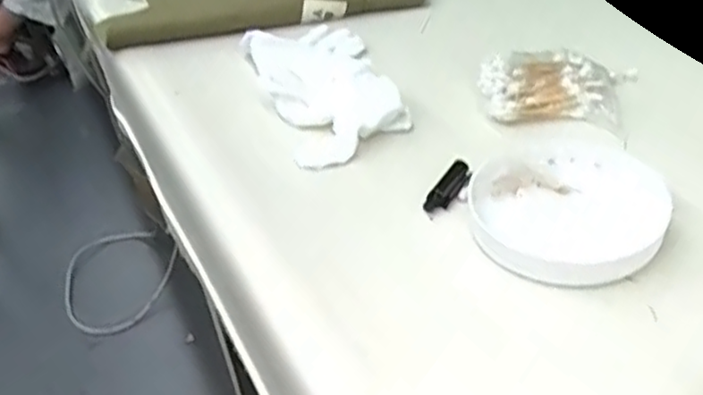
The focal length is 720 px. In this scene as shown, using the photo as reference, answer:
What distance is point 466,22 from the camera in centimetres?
66.4

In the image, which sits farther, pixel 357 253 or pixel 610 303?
pixel 357 253

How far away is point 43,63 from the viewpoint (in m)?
2.068

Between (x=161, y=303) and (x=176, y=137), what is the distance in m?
0.923

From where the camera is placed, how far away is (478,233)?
41.5 cm

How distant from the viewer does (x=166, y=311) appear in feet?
4.604

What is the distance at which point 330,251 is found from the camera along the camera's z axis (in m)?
0.455

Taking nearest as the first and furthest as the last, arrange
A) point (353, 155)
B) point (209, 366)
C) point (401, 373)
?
point (401, 373) < point (353, 155) < point (209, 366)

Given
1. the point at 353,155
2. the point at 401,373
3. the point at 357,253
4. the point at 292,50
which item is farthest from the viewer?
the point at 292,50

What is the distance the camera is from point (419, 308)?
421mm

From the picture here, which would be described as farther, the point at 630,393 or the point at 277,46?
the point at 277,46

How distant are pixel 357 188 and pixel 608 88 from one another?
0.663 feet

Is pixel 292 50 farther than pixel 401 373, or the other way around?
pixel 292 50

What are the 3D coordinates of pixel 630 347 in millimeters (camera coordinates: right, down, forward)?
(144, 78, 371)

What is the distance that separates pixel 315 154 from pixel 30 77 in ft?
6.045

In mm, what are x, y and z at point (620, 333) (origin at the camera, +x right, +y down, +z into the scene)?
(141, 72, 376)

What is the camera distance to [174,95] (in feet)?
1.937

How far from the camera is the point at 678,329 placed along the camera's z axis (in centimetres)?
36.8

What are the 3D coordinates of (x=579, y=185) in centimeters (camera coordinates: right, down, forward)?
(14.3, -0.8, 44.8)

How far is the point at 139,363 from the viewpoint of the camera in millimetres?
1405

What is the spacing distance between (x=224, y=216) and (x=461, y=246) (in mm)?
165

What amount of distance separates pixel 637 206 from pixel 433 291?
0.130m

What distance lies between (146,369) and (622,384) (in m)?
1.198
